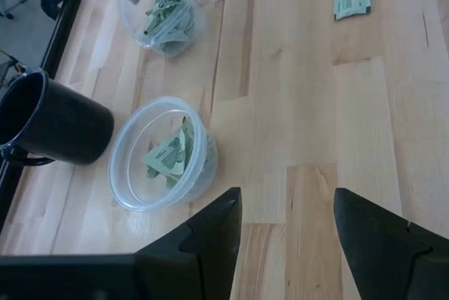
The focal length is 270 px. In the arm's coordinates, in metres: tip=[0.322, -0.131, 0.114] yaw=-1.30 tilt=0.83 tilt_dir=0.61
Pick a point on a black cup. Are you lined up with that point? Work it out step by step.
Black cup: at (54, 124)
Spot straight below the gripper: (328, 233)
Offset right in the image: about -0.277 m
Offset up in the image: about 0.120 m
Image right, in the arm's axes = (cos(yaw), sin(yaw)) = (cos(-1.30), sin(-1.30)) = (0.267, -0.964)
Image up, in the arm's axes = (-sin(yaw), cos(yaw)) = (0.964, 0.267)
Move = offset right * image right + offset up * image up = -0.277 * (0.267, -0.964) + 0.120 * (0.964, 0.267) = (0.042, 0.299) m
Target = tip + move = (0.322, -0.131) + (0.042, 0.299) = (0.364, 0.168) m
Length of the move = sqrt(0.042^2 + 0.299^2) = 0.302 m
Lined up (within 0.02 m)? 0.302 >= 0.02, so no
